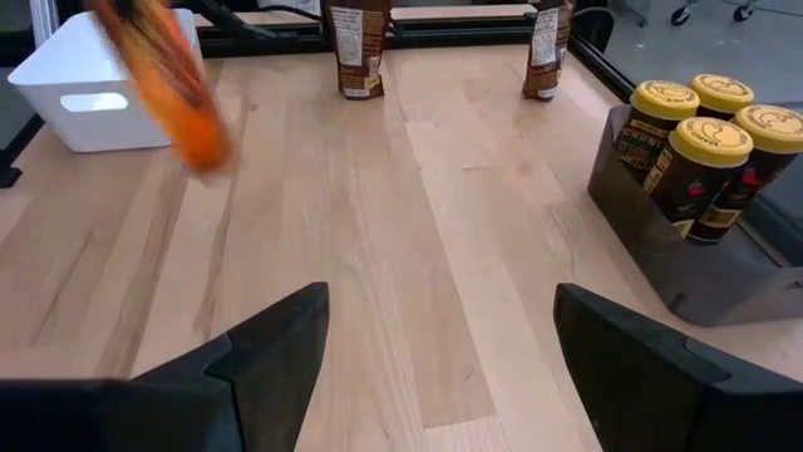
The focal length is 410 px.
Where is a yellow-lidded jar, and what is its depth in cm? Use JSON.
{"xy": [707, 151], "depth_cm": 27.8}
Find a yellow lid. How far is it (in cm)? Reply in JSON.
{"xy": [771, 123], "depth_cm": 29.8}
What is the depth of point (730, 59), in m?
2.536
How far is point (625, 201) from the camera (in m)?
0.352
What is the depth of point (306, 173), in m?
0.422
